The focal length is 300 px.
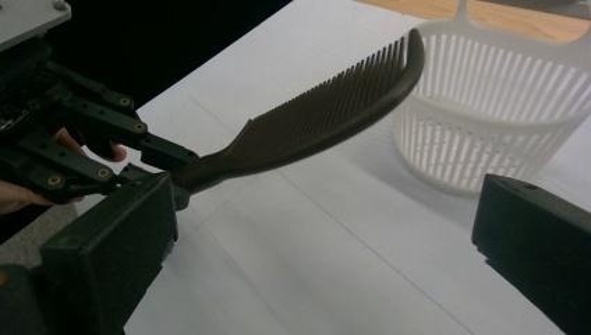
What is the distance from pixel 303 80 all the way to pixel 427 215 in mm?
237

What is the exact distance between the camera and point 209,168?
6.39 inches

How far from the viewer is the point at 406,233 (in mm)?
251

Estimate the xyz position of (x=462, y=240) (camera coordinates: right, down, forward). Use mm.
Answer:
(132, 57, 237)

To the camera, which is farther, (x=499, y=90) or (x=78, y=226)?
(x=499, y=90)

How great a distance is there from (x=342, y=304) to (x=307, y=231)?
0.227 feet

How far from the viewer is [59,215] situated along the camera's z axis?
1249 millimetres

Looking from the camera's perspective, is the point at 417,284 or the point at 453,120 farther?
the point at 417,284

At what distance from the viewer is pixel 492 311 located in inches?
8.08

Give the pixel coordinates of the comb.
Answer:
[328,110]

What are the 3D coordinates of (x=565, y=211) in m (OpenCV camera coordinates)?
(0.062, 0.010, 0.068)

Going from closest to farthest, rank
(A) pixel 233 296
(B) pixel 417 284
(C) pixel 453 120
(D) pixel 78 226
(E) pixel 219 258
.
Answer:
1. (D) pixel 78 226
2. (C) pixel 453 120
3. (B) pixel 417 284
4. (A) pixel 233 296
5. (E) pixel 219 258

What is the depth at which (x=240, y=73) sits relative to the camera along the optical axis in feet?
1.467

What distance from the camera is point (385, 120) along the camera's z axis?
1.071 feet

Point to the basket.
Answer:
(502,117)

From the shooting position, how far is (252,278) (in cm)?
26.3

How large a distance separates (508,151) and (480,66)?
9.4cm

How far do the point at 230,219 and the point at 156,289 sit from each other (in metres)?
0.092

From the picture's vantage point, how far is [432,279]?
22.6 centimetres
